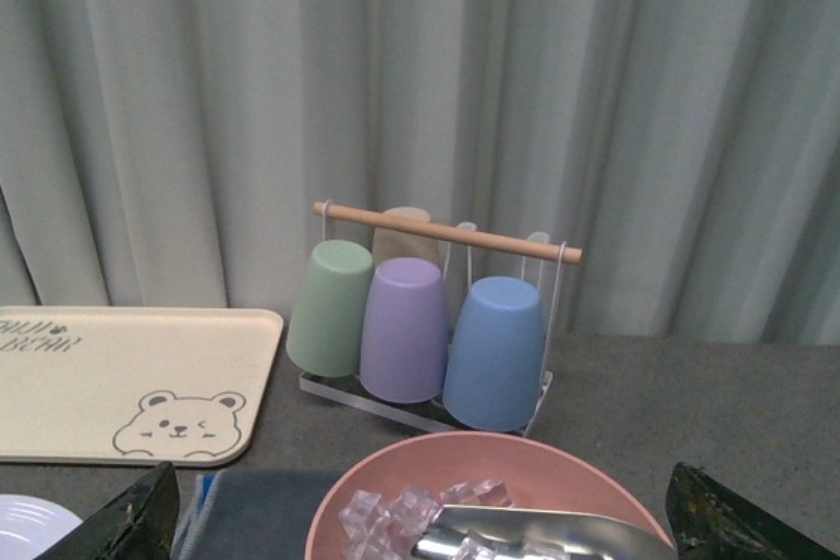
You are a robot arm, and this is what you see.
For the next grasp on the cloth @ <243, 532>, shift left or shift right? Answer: Left, I think.
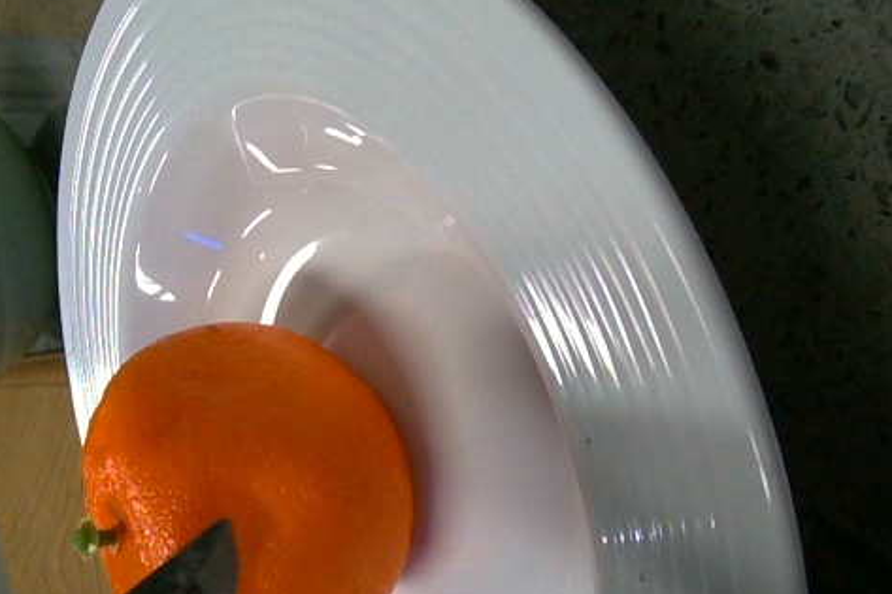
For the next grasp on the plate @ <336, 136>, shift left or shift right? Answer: Left, I think.
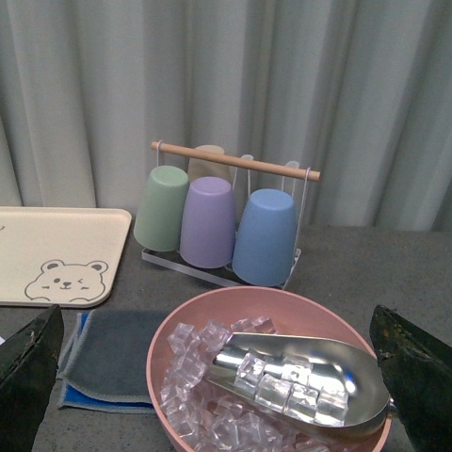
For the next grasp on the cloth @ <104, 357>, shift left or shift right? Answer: Left, I think.
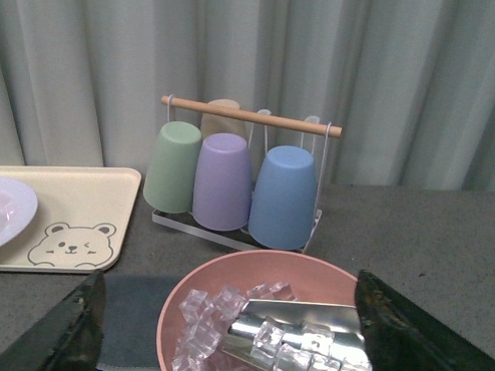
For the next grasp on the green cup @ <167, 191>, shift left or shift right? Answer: Left, I think.
